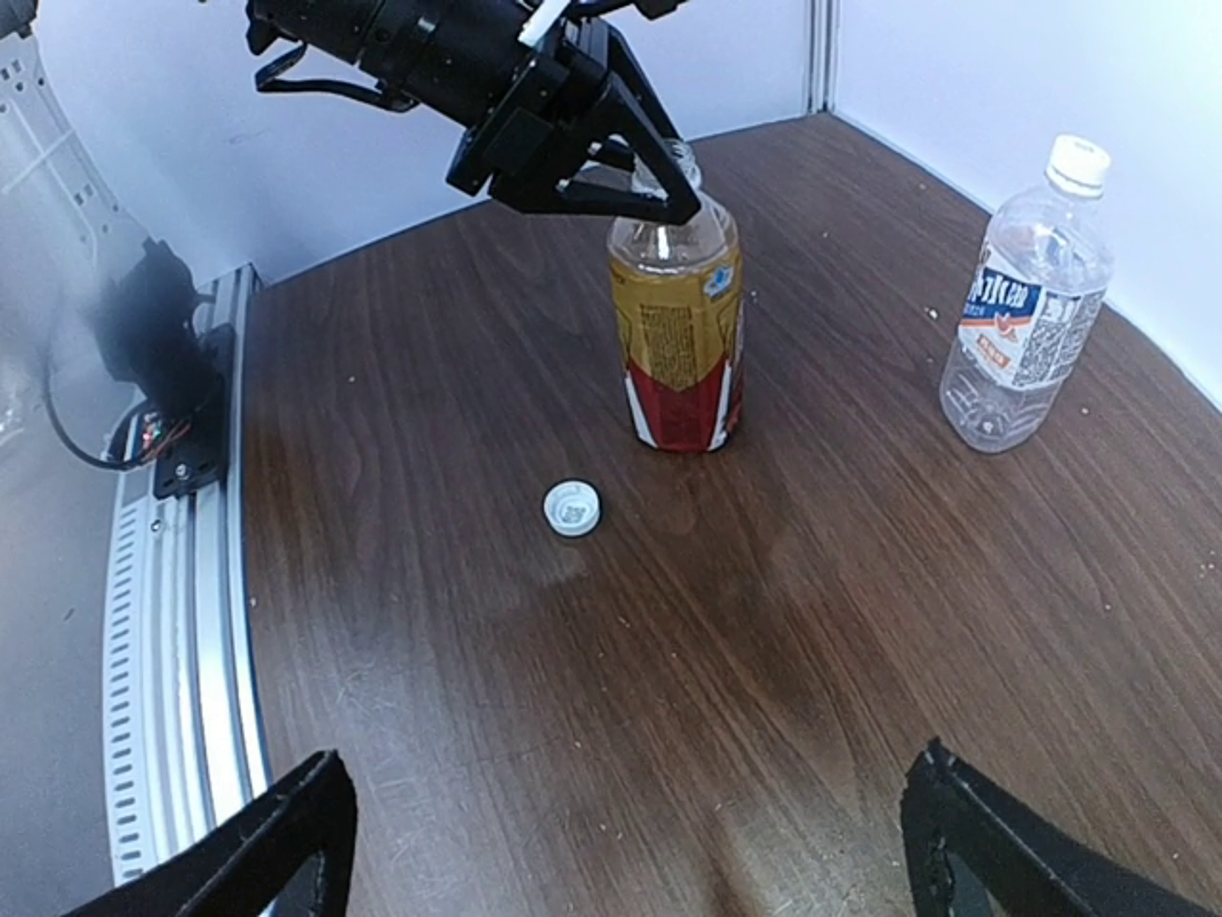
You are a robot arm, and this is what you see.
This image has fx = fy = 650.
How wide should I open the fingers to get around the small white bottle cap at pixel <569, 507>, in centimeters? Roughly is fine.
3 cm

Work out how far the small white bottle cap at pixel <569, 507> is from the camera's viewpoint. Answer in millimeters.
367 mm.

